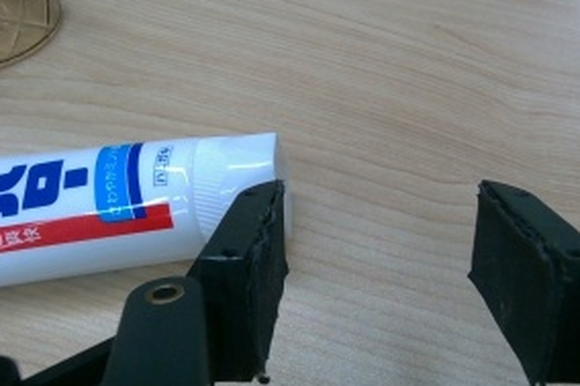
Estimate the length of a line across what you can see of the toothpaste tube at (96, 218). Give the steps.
Physical span ≈ 3.8 cm
Edges: (90, 149), (101, 269)
Apparent span = √((101 - 90)² + (269 - 149)²) = 121 px
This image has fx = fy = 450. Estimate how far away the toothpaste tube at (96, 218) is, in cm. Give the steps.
Distance = focal length × physical span / apparent span = 450 × 3.8 / 121 = 14.1 cm
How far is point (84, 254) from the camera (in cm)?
13.6
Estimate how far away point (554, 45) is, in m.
0.231
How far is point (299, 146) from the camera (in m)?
0.189
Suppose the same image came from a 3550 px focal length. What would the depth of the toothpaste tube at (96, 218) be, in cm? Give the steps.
Distance = focal length × physical span / apparent span = 3550 × 3.8 / 121 = 111.5 cm
